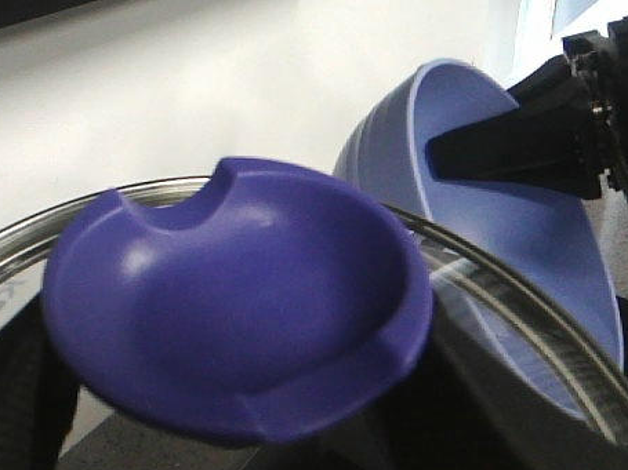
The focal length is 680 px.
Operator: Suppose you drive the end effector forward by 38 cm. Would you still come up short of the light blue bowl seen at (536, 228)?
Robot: No.
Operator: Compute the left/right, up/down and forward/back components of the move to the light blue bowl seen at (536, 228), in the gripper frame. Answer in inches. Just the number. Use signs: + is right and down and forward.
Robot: [5.6, 3.0, 7.1]
